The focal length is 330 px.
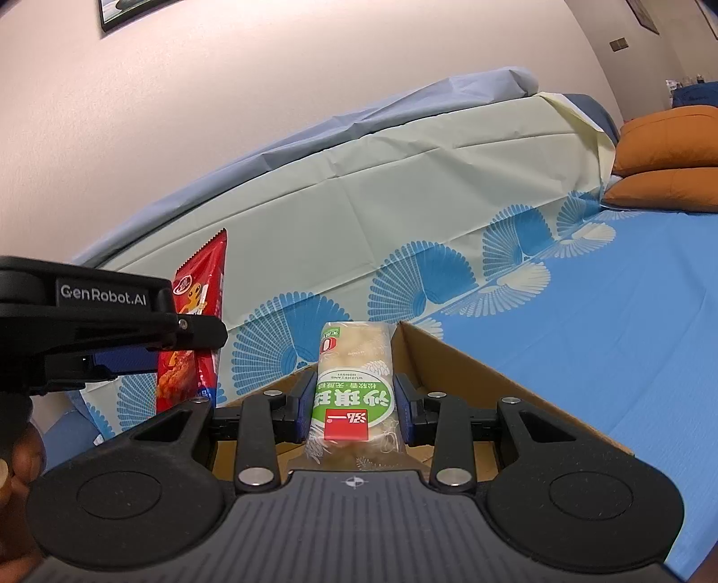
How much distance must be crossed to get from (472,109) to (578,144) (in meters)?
0.414

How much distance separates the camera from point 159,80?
0.669m

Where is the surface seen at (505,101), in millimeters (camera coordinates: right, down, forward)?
(456, -605, 812)

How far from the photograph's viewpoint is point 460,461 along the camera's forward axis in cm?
6.2

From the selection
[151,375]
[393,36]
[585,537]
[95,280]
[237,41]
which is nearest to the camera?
[585,537]

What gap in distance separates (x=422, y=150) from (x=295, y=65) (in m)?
0.448

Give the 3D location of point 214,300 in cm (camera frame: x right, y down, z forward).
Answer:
(-8.2, 0.0, 18.3)

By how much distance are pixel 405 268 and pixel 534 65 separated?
3.623 ft

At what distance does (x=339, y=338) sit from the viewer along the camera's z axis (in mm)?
150

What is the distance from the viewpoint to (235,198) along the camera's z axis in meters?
0.656

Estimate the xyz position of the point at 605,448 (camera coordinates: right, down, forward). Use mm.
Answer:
(56, 33, 54)

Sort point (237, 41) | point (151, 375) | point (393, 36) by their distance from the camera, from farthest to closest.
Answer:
point (393, 36), point (237, 41), point (151, 375)

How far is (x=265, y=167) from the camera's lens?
68.0 cm

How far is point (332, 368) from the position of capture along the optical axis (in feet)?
0.439

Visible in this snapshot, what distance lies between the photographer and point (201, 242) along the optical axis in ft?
2.077

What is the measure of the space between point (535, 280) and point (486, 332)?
0.663 ft

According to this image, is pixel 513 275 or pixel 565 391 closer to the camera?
pixel 565 391

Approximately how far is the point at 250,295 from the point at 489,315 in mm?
467

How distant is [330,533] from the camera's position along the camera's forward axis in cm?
4.3

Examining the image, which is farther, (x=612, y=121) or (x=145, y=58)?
(x=612, y=121)

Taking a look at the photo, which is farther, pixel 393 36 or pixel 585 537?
pixel 393 36

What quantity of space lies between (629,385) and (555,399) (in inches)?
3.86

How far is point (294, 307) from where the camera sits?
0.664m
